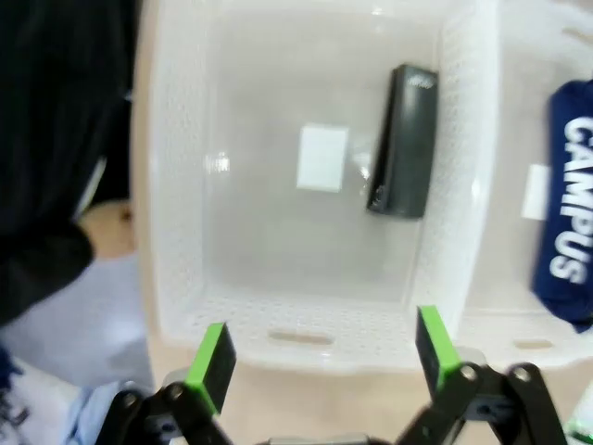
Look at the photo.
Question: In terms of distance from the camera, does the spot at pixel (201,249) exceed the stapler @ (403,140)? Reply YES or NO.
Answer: YES

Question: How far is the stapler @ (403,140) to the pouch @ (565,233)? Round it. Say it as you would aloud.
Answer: nineteen centimetres

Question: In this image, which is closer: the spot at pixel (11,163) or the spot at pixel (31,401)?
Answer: the spot at pixel (11,163)

